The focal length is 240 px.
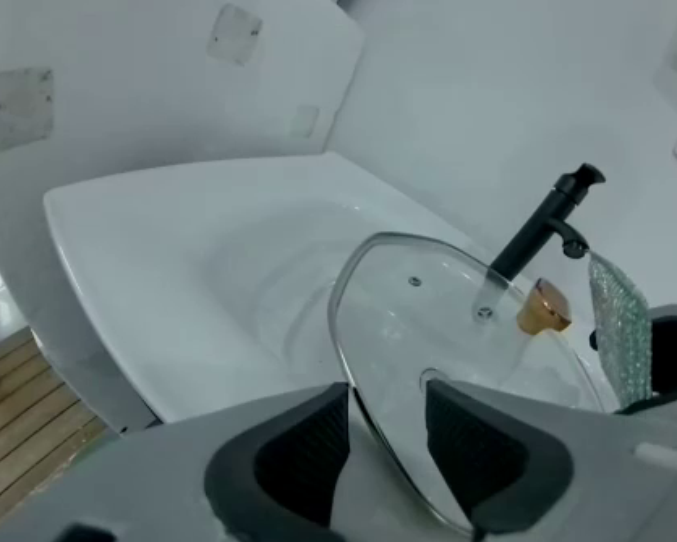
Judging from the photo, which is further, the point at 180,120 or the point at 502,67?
the point at 502,67

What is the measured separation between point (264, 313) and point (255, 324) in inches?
0.43

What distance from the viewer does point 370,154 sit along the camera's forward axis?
0.423 m

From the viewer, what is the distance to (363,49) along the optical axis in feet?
1.143

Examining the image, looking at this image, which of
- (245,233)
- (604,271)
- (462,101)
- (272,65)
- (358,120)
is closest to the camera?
(604,271)

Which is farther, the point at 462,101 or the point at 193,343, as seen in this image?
the point at 462,101

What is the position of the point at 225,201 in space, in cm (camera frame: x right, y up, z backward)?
(-9.8, 5.9, -20.3)

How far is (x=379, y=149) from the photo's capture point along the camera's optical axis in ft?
1.345

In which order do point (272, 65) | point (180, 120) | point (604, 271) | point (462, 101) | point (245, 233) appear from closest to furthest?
point (604, 271), point (245, 233), point (180, 120), point (272, 65), point (462, 101)

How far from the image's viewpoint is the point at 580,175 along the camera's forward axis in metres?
0.192

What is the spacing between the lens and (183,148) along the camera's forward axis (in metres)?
0.243

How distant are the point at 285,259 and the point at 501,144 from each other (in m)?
0.371

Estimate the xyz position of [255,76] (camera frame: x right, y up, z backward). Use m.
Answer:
(-0.111, 0.234, -0.251)

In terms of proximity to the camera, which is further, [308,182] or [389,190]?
[389,190]

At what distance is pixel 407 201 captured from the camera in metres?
0.379

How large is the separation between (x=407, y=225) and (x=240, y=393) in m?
0.286

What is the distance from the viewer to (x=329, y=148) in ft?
1.494

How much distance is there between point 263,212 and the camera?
216 mm

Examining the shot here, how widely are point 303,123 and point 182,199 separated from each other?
0.904 ft

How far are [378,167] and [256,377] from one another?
0.410 metres

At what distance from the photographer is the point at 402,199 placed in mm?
374

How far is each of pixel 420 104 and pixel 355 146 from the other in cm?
14.0

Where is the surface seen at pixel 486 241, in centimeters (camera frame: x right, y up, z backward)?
(25.6, 5.1, -37.4)
